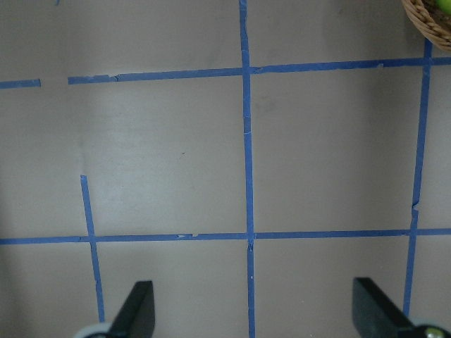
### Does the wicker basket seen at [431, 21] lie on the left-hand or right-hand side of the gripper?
right

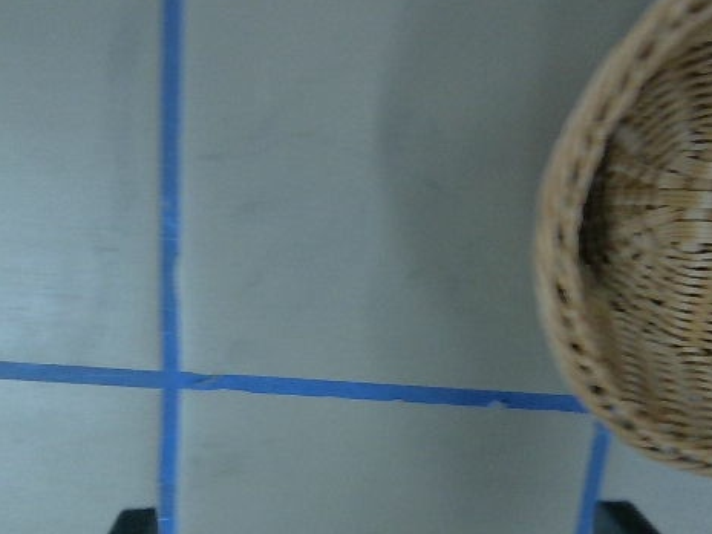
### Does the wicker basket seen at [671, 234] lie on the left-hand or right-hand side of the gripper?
right

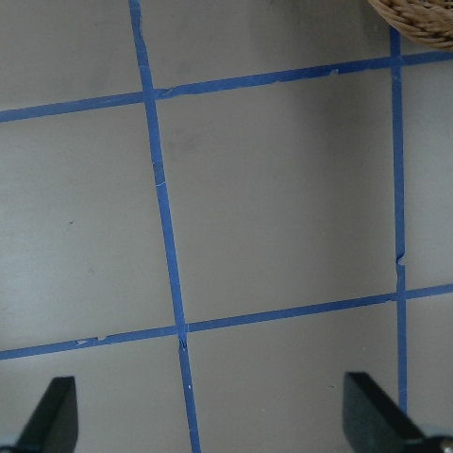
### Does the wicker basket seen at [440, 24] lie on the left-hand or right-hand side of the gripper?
right

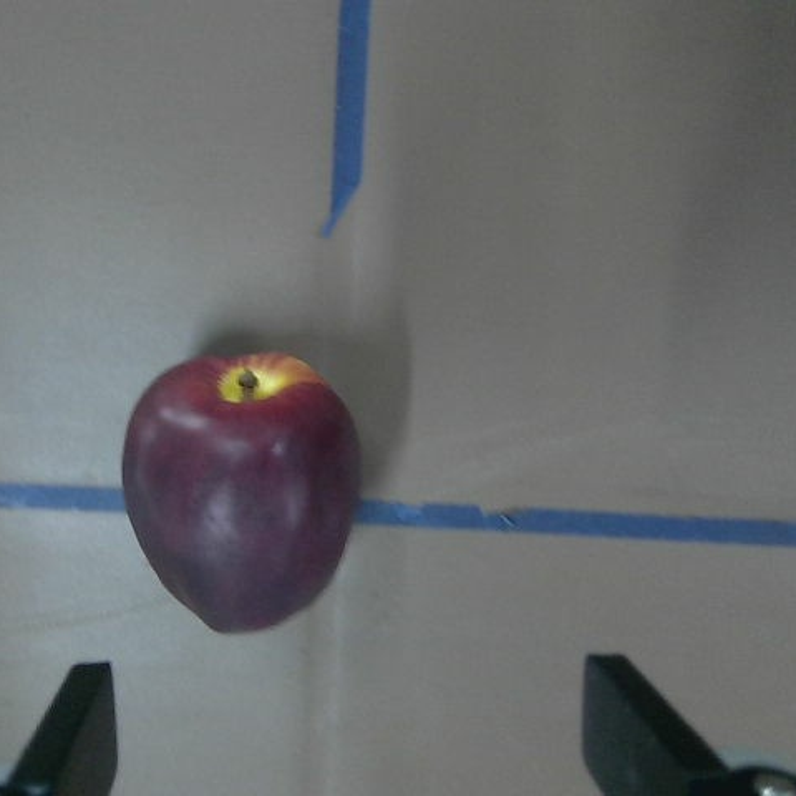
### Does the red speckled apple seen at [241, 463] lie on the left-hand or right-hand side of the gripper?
left

